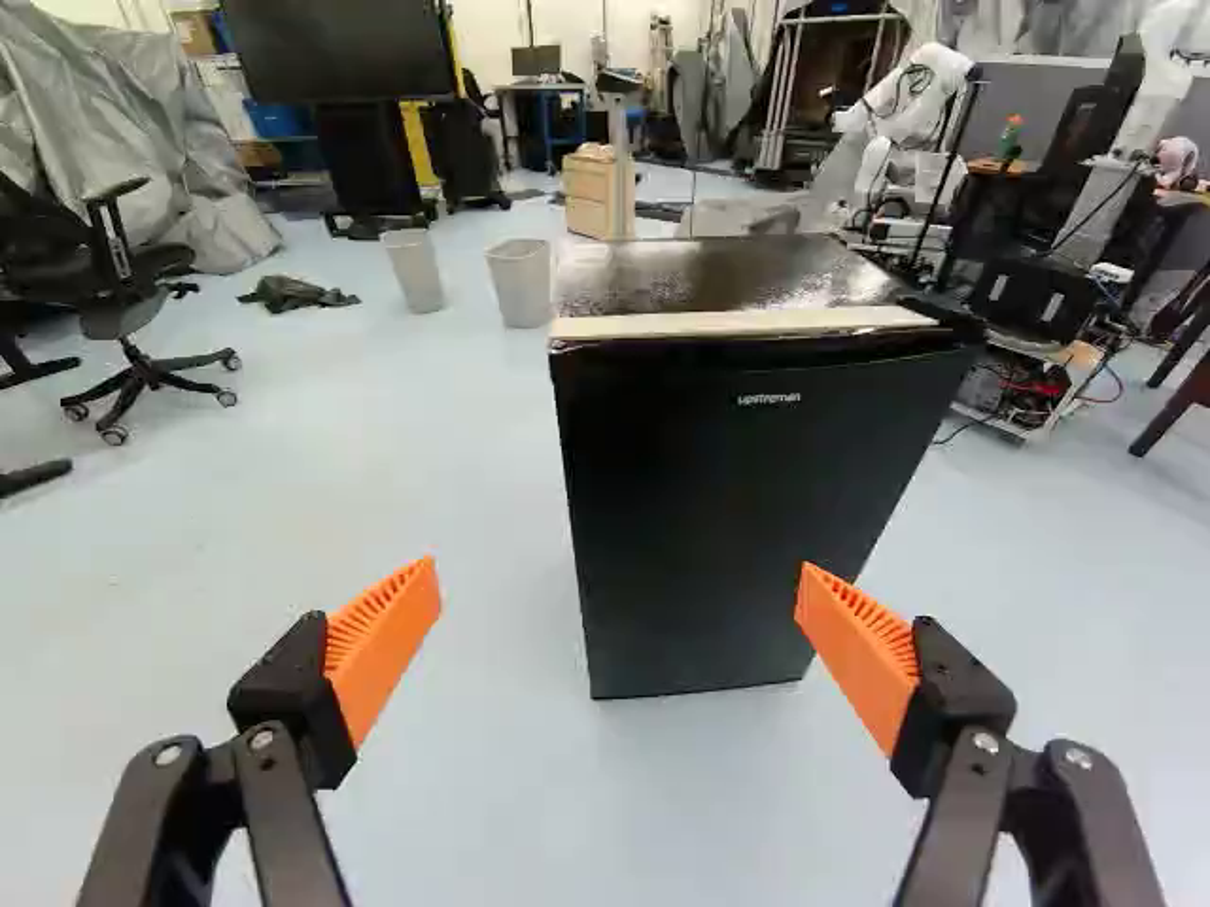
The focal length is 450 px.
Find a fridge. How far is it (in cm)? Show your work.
Position in the image: (736, 509)
Opposite edges: (566, 477), (930, 439)
Size in pixels = sqrt((930 - 566)**2 + (477 - 439)**2) = 366 px
Physical size ~ 45.6 cm
Depth = focal length * physical size / size in pixels = 450 * 45.6 / 366 = 56.1 cm
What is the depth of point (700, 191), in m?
5.378
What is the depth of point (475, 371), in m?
2.075
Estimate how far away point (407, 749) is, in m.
0.883
